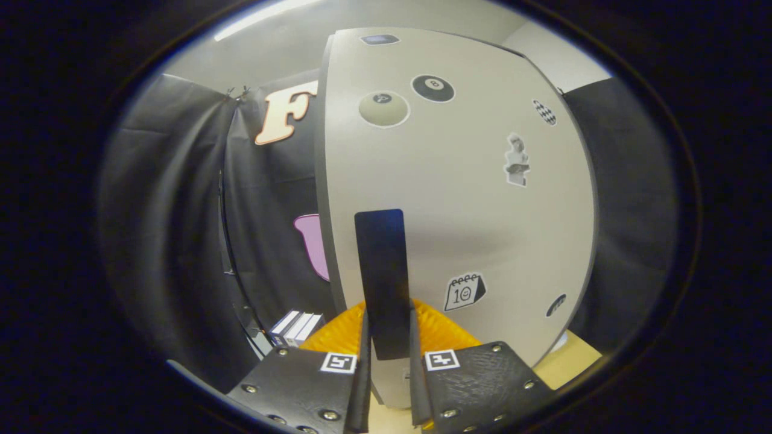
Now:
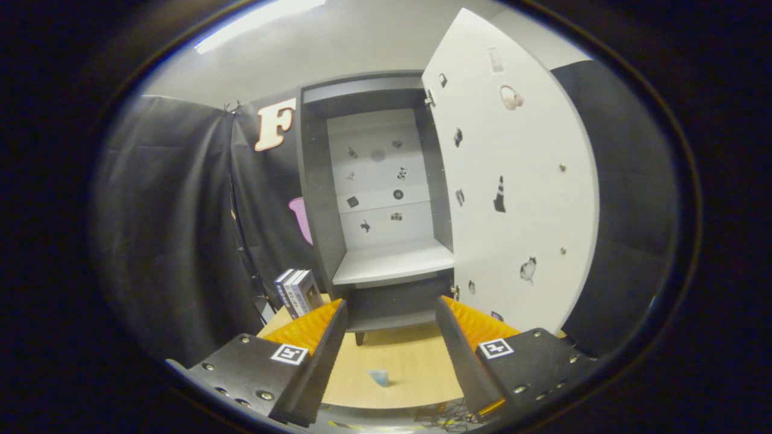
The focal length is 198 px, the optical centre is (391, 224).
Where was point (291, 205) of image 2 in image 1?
[297, 223]
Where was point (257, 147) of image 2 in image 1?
[258, 140]
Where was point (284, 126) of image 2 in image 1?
[297, 114]
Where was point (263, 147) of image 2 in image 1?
[266, 141]
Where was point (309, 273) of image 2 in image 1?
[320, 319]
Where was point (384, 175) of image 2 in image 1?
[438, 188]
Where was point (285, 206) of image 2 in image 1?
[290, 223]
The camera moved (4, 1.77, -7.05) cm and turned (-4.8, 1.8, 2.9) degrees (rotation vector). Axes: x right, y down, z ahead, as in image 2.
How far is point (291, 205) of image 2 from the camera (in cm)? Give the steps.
Same point in image 1: (297, 223)
Lens distortion: too large to triangulate
Depth by eye ≈ 25.1 cm
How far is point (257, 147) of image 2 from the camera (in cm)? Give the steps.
Same point in image 1: (258, 140)
Lens distortion: too large to triangulate
Depth by eye ≈ 22.5 cm
